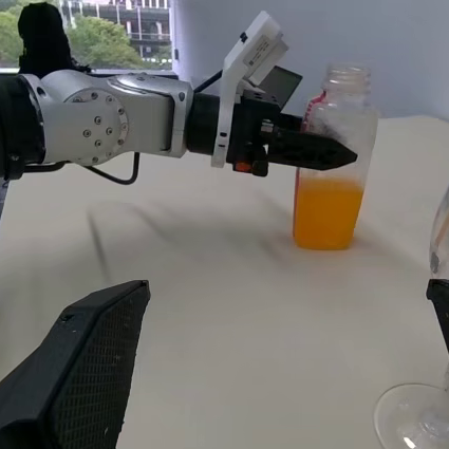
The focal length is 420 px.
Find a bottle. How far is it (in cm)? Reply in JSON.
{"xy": [329, 195], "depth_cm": 36.1}
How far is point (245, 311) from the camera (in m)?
0.309
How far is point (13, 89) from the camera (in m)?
0.278
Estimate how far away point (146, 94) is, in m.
0.327
